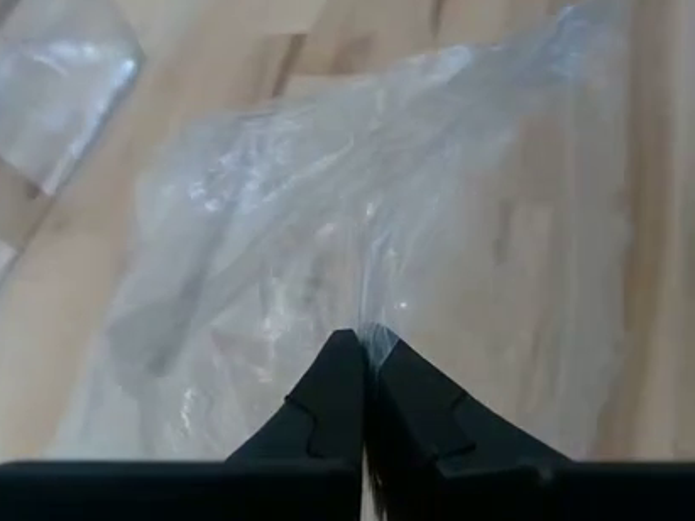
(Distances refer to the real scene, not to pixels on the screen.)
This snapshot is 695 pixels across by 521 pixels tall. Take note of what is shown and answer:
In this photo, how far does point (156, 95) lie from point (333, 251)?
0.160 m

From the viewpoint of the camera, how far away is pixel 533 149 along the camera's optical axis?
0.758 ft

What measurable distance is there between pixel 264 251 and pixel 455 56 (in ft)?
0.428

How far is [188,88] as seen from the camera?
30.6cm

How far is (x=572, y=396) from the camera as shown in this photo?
183 mm

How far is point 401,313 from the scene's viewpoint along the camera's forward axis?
21.0 centimetres

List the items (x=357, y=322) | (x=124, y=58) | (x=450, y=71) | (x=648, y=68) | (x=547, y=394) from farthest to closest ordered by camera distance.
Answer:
(x=124, y=58) → (x=450, y=71) → (x=648, y=68) → (x=357, y=322) → (x=547, y=394)

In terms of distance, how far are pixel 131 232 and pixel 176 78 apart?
0.342 feet

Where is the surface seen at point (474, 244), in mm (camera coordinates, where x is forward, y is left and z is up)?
(217, -49, 6)

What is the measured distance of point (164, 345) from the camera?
0.229 m

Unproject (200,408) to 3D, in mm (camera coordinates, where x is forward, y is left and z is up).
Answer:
(211, 58, -58)

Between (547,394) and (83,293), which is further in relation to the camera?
(83,293)

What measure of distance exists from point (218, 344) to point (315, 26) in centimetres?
18.6

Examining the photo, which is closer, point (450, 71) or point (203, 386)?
point (203, 386)

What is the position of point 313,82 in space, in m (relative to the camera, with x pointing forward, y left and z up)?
(0.282, 0.018, 0.092)

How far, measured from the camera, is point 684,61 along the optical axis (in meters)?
0.234

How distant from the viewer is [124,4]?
367mm

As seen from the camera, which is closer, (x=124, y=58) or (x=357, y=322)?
(x=357, y=322)

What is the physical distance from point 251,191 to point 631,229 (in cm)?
15.8

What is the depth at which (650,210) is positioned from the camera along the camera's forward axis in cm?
20.7

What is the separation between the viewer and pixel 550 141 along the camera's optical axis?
0.231 metres

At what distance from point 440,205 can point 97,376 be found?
6.44 inches

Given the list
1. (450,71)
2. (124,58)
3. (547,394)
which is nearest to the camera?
(547,394)
